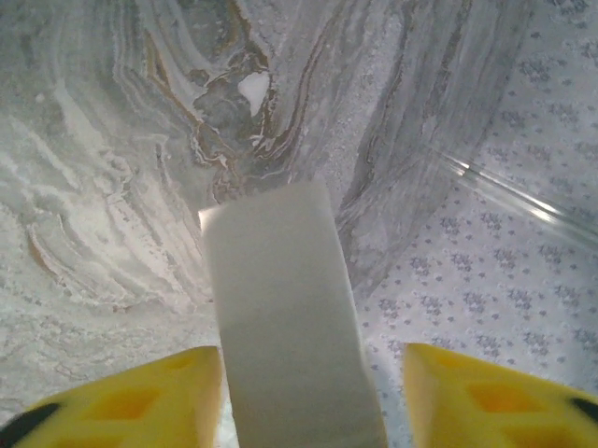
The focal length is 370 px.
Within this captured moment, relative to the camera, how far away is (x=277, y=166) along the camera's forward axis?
0.223m

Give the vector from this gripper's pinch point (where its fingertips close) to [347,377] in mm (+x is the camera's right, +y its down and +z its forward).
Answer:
(9, 1, -7)

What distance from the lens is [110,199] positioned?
145mm

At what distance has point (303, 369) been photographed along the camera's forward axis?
0.283ft

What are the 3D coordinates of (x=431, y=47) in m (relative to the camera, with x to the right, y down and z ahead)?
(0.104, -0.145, 0.297)

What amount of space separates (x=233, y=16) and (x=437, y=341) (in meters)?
0.740

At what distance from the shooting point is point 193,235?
198mm

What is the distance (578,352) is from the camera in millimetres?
673

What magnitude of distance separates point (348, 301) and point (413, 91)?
28.0 centimetres

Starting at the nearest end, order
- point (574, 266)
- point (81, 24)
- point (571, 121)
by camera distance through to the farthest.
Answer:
1. point (81, 24)
2. point (571, 121)
3. point (574, 266)

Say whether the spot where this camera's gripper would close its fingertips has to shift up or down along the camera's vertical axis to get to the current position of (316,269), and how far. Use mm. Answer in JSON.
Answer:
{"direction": "up", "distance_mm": 24}

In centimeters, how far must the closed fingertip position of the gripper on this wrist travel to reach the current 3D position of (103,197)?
10.4

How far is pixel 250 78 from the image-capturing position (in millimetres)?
167

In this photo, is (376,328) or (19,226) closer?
(19,226)

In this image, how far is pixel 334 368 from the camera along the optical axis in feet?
0.284

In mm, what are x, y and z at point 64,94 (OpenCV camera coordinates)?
(-74, -40, 112)

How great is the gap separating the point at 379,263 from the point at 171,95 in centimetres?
50.9

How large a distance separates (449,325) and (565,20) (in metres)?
0.547

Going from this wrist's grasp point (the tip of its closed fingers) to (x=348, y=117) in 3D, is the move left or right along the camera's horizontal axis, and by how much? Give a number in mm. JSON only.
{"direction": "right", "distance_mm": 30}

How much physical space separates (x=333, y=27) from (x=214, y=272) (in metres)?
0.157

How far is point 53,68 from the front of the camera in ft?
0.347

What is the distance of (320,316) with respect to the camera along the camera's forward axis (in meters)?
0.088

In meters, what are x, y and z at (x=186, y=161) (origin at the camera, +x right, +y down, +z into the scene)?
(-0.053, -0.029, 0.164)

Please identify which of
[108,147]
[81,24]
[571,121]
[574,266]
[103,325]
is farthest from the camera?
[574,266]

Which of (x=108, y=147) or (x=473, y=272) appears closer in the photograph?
(x=108, y=147)

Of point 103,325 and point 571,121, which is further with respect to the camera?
point 571,121
